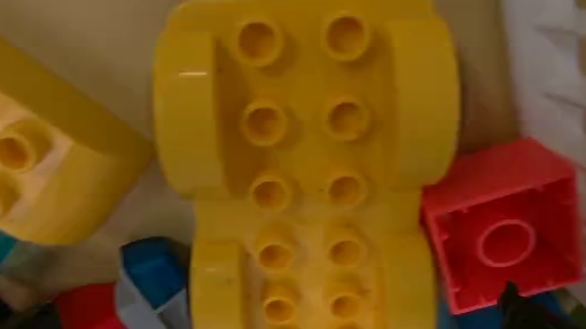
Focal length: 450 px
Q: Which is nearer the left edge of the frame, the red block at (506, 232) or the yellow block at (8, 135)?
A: The yellow block.
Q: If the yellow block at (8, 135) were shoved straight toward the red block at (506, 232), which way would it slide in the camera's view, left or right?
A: Right.
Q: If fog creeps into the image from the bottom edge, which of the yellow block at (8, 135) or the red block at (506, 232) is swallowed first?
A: The red block.
